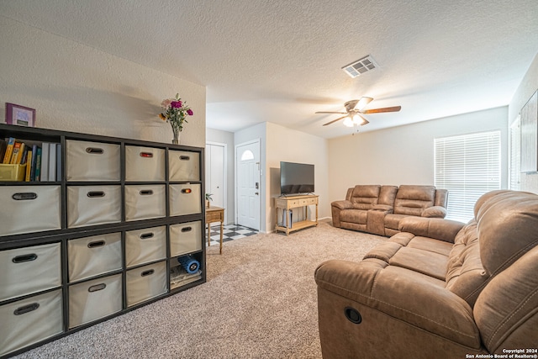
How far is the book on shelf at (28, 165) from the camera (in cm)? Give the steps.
Opposite edges: (29, 149), (27, 181)
True span ≈ 22.5 cm
Apparent span = √((29 - 27)² + (181 - 149)²) = 32 px
Focal length ≈ 190 px
Depth = focal length × true span / apparent span = 190 × 22.5 / 32 = 133.6 cm
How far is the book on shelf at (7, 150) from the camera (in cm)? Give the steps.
Opposite edges: (12, 137), (5, 163)
True span ≈ 18.3 cm
Apparent span = √((12 - 5)² + (163 - 137)²) = 27 px
Depth = focal length × true span / apparent span = 190 × 18.3 / 27 = 128.8 cm
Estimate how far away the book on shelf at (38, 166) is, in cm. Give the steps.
Opposite edges: (38, 146), (36, 181)
True span ≈ 25.2 cm
Apparent span = √((38 - 36)² + (181 - 146)²) = 35 px
Depth = focal length × true span / apparent span = 190 × 25.2 / 35 = 136.8 cm
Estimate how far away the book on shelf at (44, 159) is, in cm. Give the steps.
Opposite edges: (45, 142), (44, 181)
True span ≈ 28.3 cm
Apparent span = √((45 - 44)² + (181 - 142)²) = 39 px
Depth = focal length × true span / apparent span = 190 × 28.3 / 39 = 137.9 cm
